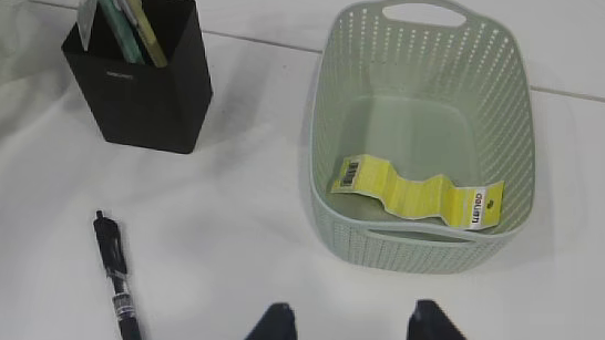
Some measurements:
(1) How far is the green basket at pixel (503,102) laterally from where the fingertips are? Report lengths in meters. No need to be exact. Use signs: + is right.
Solution: +0.13
(2) For alignment with the yellow waste paper at pixel (419,193), what lateral step should the arm take? Report lengths in meters. No need to be exact. Use signs: + is right.
Solution: +0.06
(3) The green basket at pixel (503,102) — depth? Report lengths in meters. No need to be exact.
Solution: 0.44
(4) Measure the gap from the fingertips to the holder at pixel (136,71). Report lengths in meters. No need to be exact.
Solution: 0.32
